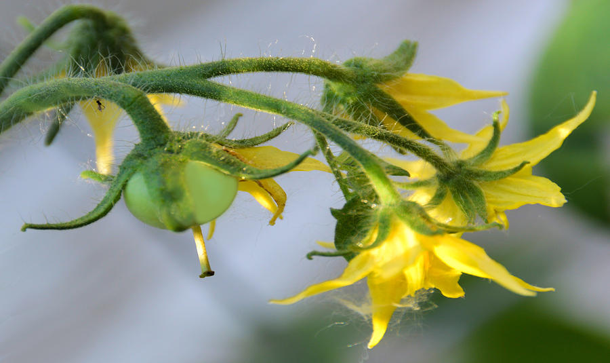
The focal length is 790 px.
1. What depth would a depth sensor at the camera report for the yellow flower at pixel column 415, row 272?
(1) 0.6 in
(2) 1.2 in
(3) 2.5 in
3
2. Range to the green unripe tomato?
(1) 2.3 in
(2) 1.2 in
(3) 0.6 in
1
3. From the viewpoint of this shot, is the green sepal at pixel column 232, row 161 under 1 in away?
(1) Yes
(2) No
2
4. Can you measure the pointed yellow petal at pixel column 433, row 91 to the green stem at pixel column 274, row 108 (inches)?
0.8 in.
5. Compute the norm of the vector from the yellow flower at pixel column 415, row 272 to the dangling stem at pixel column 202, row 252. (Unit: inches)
0.7 in.
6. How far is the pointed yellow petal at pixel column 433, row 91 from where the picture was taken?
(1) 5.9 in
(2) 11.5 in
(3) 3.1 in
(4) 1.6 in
3
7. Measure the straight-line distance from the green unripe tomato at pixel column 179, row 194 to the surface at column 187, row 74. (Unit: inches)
0.4 in.
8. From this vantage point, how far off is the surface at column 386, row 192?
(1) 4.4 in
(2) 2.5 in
2
